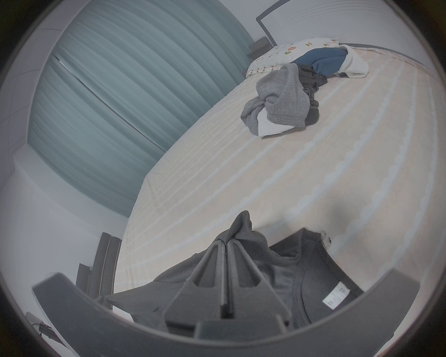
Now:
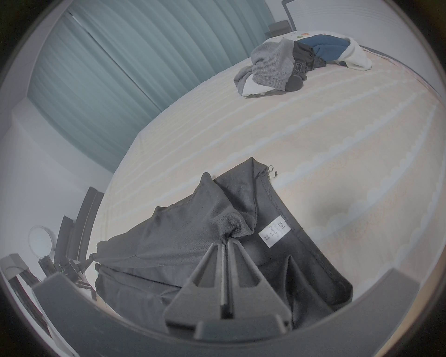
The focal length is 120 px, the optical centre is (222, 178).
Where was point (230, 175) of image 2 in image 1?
[284, 252]
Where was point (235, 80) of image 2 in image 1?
[242, 117]
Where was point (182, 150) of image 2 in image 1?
[206, 209]
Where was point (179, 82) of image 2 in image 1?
[177, 121]
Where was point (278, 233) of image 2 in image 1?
[339, 297]
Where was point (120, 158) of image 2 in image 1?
[129, 201]
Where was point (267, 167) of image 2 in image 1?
[319, 235]
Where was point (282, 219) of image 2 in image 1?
[342, 284]
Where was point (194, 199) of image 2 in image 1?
hidden
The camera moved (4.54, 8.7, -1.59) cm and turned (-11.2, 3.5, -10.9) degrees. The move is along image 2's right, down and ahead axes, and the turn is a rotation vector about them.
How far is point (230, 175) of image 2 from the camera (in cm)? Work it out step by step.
Same point in image 1: (284, 252)
Lens distortion: too large to triangulate
Estimated depth: about 17.3 cm
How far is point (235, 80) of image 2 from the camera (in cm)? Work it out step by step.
Same point in image 1: (242, 117)
Lens distortion: too large to triangulate
Estimated depth: about 34.8 cm
